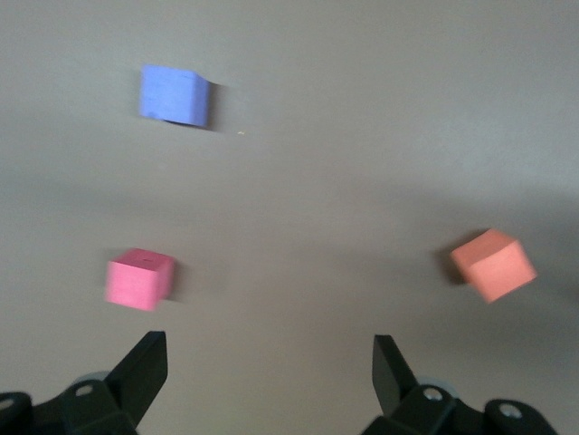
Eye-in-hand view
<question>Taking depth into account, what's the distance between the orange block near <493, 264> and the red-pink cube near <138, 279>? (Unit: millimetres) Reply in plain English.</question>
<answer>The actual distance between the orange block near <493, 264> and the red-pink cube near <138, 279> is close to 453 millimetres.</answer>
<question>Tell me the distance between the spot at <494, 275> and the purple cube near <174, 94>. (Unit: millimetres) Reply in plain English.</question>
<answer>Measured in 3D, the distance from the spot at <494, 275> to the purple cube near <174, 94> is 446 millimetres.</answer>
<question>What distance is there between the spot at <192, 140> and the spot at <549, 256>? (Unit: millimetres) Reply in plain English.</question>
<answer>A string stretched from the spot at <192, 140> to the spot at <549, 256> would measure 523 millimetres.</answer>
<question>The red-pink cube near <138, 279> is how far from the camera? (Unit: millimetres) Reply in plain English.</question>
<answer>Looking through the camera, the red-pink cube near <138, 279> is about 460 millimetres away.</answer>
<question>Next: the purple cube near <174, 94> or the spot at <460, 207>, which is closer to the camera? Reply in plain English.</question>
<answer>Comparing the purple cube near <174, 94> and the spot at <460, 207>, the smaller distance from the camera belongs to the purple cube near <174, 94>.</answer>
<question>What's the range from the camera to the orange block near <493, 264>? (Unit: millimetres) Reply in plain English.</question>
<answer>From the viewpoint of this photo, the orange block near <493, 264> is 432 millimetres away.</answer>
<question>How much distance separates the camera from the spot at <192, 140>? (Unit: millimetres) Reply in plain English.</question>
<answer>The depth at the spot at <192, 140> is 474 millimetres.</answer>
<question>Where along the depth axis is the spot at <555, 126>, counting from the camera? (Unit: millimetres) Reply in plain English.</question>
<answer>In camera coordinates, the spot at <555, 126> has a depth of 449 millimetres.</answer>
